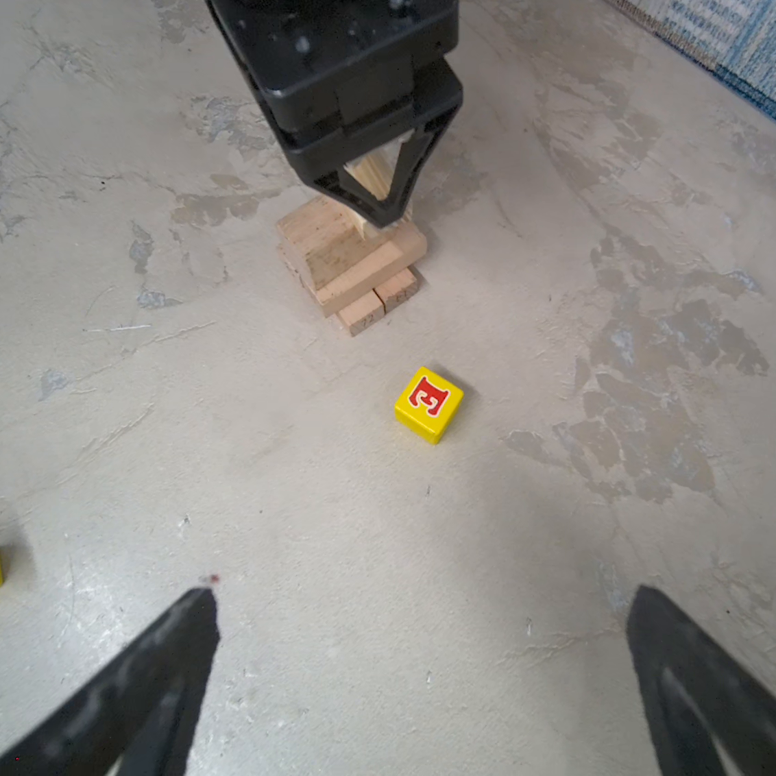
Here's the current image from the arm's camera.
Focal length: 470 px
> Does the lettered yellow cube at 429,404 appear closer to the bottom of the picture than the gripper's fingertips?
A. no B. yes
A. no
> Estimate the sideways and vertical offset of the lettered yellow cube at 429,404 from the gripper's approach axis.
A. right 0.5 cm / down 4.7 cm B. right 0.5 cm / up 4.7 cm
A. right 0.5 cm / down 4.7 cm
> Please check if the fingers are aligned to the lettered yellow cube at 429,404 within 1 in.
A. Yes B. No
B. No
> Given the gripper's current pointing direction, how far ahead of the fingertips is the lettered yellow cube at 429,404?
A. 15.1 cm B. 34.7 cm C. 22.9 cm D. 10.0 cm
A. 15.1 cm
